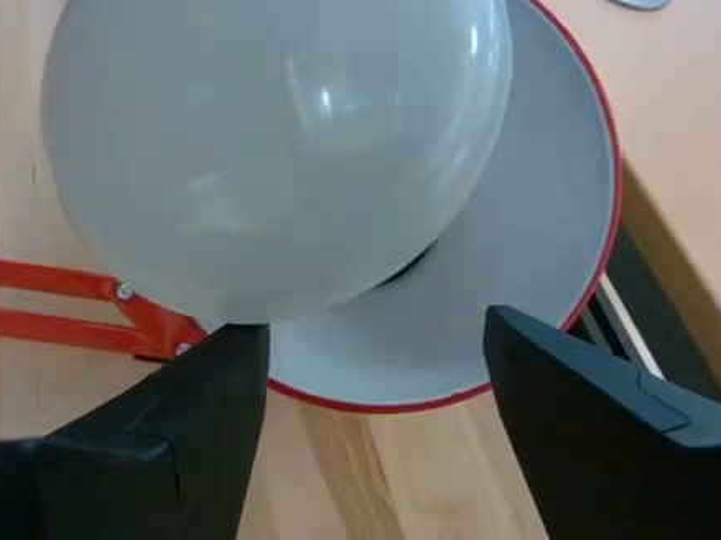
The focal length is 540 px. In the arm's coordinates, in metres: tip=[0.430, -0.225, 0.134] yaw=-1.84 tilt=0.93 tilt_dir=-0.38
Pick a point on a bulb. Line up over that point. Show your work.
Bulb: at (277, 84)
Where the gripper would land: (324, 460)
Error right in the picture ~ -0.027 m
Error up in the picture ~ 0.026 m
Picture right, in the arm's axes = (cos(yaw), sin(yaw)) = (cos(-1.84), sin(-1.84)) = (-0.266, -0.964)
Picture up, in the arm's axes = (-sin(yaw), cos(yaw)) = (0.964, -0.266)
Move = error right * picture right + error up * picture up = -0.027 * (-0.266, -0.964) + 0.026 * (0.964, -0.266) = (0.032, 0.019) m
New position = tip + move = (0.430, -0.225) + (0.032, 0.019) = (0.462, -0.206) m
Distance to move = sqrt(0.032**2 + 0.019**2) = 0.037 m
Lined up before moving (within 0.02 m)? 0.037 >= 0.02, so no
